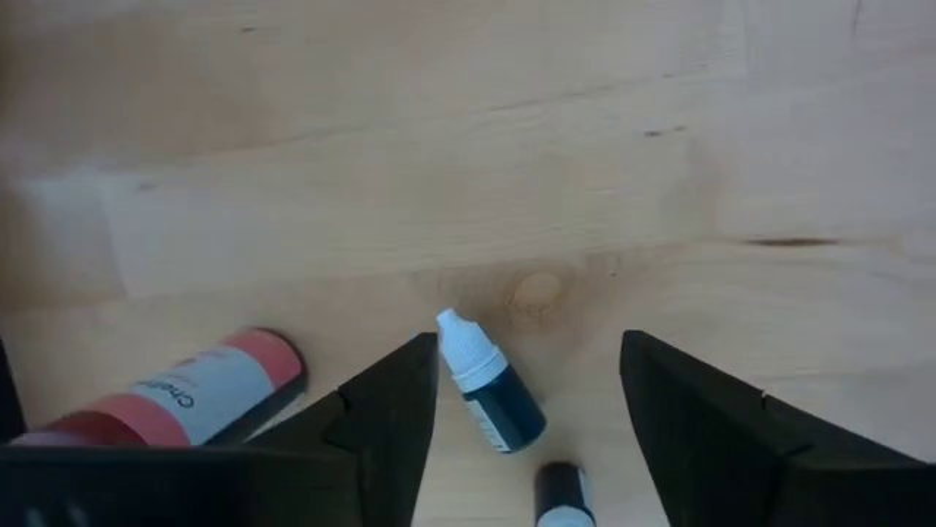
What is the longest dimension of the vial at [495, 394]? Tell me briefly.
Answer:
Probably 4.9 centimetres.
How far back from the lens is the white cap at [476, 359]? Tell me briefly.
Answer:
The depth is 14.6 centimetres.
Camera-to-red-labelled bottle range? Tell me briefly.
Answer:
Approximately 12.7 centimetres.
